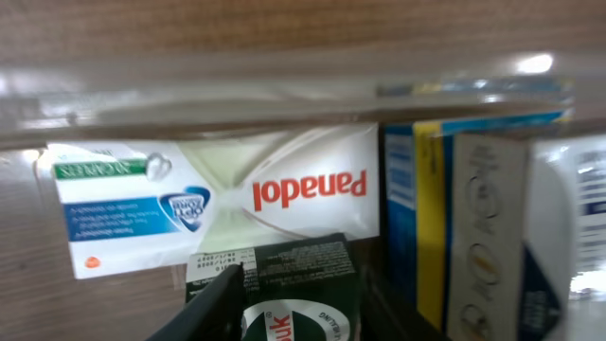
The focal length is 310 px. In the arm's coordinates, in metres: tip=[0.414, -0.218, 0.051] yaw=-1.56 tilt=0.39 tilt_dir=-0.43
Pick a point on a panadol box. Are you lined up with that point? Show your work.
Panadol box: pixel (303, 185)
Going straight down, the gripper lands at: (289, 252)
Offset right in the picture ≈ 0.006 m
Offset up in the picture ≈ 0.025 m
Picture right, in the arm's axes = (cos(yaw), sin(yaw)) = (cos(-1.56), sin(-1.56)) = (0.011, -1.000)
Picture up, in the arm's axes = (-sin(yaw), cos(yaw)) = (1.000, 0.011)
Move = offset right × picture right + offset up × picture up = 0.006 × (0.011, -1.000) + 0.025 × (1.000, 0.011) = (0.025, -0.006) m
New position = tip + move = (0.414, -0.218) + (0.025, -0.006) = (0.439, -0.224) m
Distance to move = √(0.025² + (-0.006)²) = 0.026 m
Lined up (within 0.02 m)? 0.026 ≥ 0.02, so no
